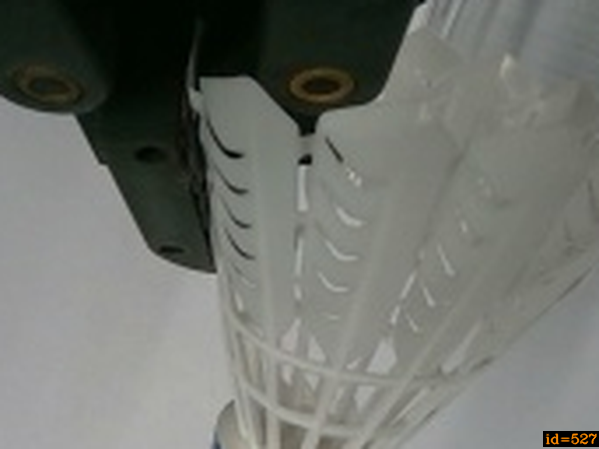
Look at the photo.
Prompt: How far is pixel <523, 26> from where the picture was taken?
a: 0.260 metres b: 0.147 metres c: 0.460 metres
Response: a

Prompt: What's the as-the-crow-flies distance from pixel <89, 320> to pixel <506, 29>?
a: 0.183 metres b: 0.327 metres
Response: a

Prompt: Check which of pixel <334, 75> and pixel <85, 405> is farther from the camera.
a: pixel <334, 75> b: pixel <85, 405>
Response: b

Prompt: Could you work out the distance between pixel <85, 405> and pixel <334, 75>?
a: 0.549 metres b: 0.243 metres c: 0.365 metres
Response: b

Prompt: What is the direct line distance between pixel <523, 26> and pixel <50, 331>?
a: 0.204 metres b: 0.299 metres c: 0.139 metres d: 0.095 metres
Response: a

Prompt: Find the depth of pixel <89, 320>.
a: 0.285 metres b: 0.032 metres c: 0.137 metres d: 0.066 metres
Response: a

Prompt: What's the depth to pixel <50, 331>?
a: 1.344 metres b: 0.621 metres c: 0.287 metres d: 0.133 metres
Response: c

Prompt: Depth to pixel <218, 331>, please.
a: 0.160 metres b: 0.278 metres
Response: b

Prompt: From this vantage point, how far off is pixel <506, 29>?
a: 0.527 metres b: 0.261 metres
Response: b

